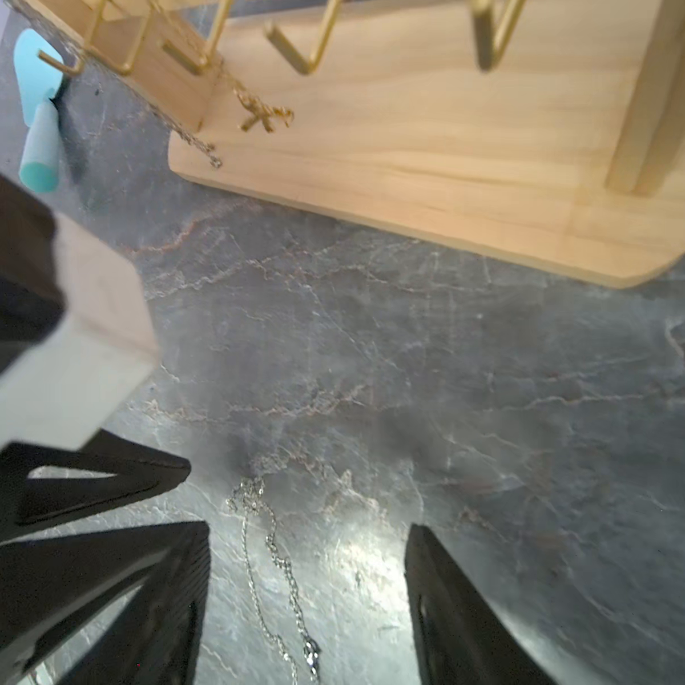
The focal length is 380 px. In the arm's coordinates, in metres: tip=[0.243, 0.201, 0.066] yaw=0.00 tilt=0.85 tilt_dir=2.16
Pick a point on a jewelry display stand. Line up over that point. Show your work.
Jewelry display stand: at (545, 134)
Going straight down, the gripper lands at: (388, 508)
Error right in the image ≈ 0.063 m
Error up in the image ≈ 0.115 m
Image right, in the arm's axes = (cos(yaw), sin(yaw)) = (cos(0.00), sin(0.00)) = (1.000, 0.000)
Image up, in the arm's axes = (-sin(yaw), cos(yaw)) = (0.000, 1.000)
Move = error right · image right + error up · image up = 0.063 · (1.000, 0.000) + 0.115 · (0.000, 1.000) = (0.063, 0.115) m
New position = tip + move = (0.243, 0.201) + (0.063, 0.115) = (0.306, 0.316) m
Length of the move = √(0.063² + 0.115²) = 0.131 m
Lined up already (within 0.02 m)? 0.131 ≥ 0.02, so no
